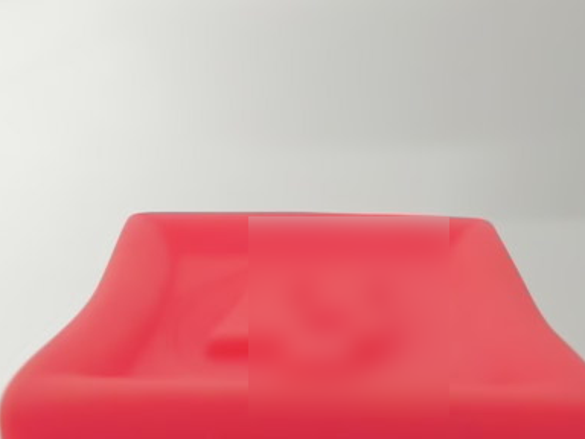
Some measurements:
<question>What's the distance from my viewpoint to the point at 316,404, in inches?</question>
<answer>2.7</answer>
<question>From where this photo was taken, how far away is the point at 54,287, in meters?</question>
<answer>0.243</answer>
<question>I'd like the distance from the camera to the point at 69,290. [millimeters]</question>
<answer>243</answer>
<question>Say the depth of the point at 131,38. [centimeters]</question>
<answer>22.2</answer>
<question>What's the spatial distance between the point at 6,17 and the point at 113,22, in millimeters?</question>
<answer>30</answer>
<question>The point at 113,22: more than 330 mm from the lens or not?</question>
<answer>No.</answer>
